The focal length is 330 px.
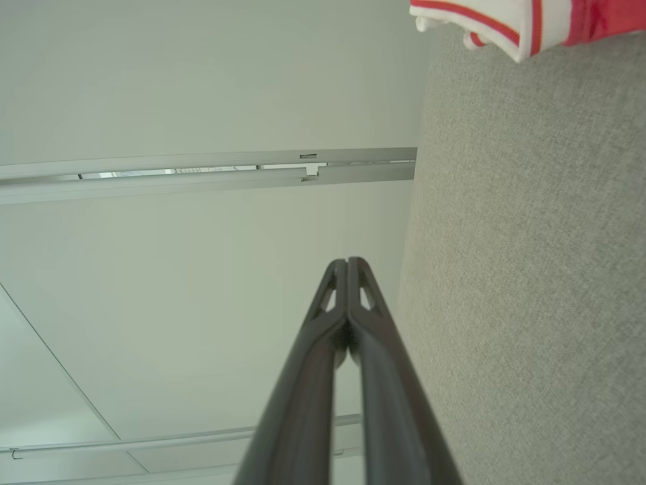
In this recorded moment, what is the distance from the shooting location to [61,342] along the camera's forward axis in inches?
34.96

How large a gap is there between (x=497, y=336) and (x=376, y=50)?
0.53 meters

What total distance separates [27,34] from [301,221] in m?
0.56

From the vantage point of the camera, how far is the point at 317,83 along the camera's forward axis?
588 millimetres

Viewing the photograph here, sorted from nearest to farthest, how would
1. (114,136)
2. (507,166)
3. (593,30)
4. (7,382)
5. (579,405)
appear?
(593,30)
(579,405)
(507,166)
(114,136)
(7,382)

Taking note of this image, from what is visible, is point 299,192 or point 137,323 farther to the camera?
point 137,323

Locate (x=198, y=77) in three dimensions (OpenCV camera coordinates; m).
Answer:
(-0.213, -0.283, 0.571)

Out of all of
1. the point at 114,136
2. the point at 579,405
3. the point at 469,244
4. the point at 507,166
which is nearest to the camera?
the point at 579,405

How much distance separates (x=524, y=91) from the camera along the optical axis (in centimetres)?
18.2

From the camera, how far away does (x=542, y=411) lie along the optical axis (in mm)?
184

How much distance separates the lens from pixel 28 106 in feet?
1.91

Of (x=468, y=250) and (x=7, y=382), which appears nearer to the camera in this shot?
(x=468, y=250)

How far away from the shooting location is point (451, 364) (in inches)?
11.70

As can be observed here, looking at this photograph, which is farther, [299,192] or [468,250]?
[299,192]

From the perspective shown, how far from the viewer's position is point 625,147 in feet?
0.41

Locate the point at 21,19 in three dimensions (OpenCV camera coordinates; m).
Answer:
(-0.479, -0.354, 0.512)

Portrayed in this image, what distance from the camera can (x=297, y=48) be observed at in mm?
556

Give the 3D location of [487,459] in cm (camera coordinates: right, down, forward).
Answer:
(12.8, 16.9, 24.9)

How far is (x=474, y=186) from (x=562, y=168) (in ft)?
0.27

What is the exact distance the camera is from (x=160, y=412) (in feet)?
3.61

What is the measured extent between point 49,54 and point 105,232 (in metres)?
0.34

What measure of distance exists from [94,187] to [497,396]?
759 mm

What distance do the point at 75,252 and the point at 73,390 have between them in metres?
0.53
